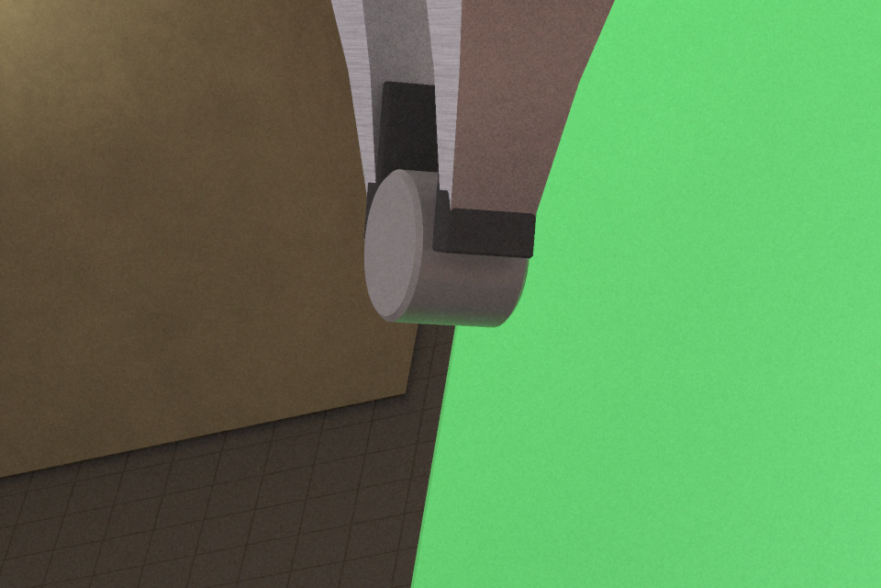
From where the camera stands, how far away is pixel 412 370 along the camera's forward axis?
9.071ft

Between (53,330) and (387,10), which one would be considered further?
(53,330)

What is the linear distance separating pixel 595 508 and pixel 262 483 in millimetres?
1733

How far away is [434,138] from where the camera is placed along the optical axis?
2.150 feet

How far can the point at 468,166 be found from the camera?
24.21 inches

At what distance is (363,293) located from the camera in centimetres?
267.8

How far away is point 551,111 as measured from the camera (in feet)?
2.024

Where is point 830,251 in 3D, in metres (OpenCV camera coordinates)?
(0.127, -0.014, 1.052)

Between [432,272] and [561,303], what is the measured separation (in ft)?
1.494

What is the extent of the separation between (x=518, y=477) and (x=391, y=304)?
379 millimetres

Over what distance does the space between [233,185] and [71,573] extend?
0.354 m

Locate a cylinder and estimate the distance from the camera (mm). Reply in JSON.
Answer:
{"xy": [429, 273], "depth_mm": 625}

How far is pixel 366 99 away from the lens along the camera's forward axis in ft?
2.149

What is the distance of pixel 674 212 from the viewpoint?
1101mm

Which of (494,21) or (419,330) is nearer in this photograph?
(494,21)

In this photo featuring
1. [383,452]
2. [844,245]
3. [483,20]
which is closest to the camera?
[483,20]

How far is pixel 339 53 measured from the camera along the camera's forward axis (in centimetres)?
275.3

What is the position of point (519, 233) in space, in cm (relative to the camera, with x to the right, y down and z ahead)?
(1.5, -1.2, 62.2)
